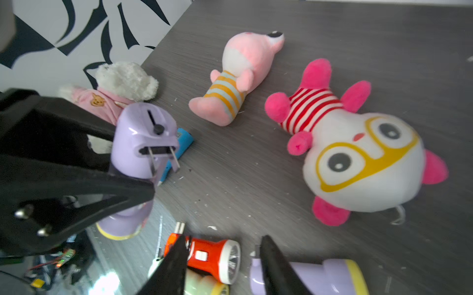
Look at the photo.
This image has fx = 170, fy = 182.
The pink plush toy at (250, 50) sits 11.0 inches from the gripper's fingertips.
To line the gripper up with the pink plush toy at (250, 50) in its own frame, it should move 1.4 inches to the right and 4.0 inches up.
